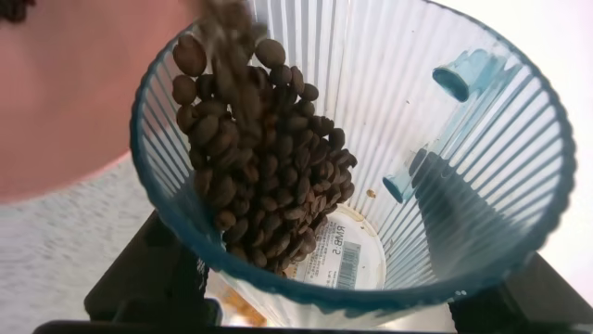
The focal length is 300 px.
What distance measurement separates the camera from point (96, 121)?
120 mm

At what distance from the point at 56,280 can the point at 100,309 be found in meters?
0.225

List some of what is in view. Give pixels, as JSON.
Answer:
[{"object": "cup", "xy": [482, 176]}]

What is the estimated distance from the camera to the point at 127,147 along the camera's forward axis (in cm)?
12.2

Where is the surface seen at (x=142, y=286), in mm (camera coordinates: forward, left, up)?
(68, 35, -26)

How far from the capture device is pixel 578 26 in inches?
11.20

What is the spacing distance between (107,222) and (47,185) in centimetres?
18.0

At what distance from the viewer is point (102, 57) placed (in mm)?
128

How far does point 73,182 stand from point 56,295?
0.195 metres

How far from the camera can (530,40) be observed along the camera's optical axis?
29.3 cm

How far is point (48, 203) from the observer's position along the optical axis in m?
0.189

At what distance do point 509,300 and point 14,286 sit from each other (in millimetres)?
269

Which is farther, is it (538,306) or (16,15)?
(16,15)

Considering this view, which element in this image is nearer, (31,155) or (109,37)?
(31,155)

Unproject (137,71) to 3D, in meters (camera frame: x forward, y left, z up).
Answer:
(0.133, 0.070, 0.044)

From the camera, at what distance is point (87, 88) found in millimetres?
123

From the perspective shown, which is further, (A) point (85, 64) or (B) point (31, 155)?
(A) point (85, 64)

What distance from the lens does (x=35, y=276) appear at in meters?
0.208
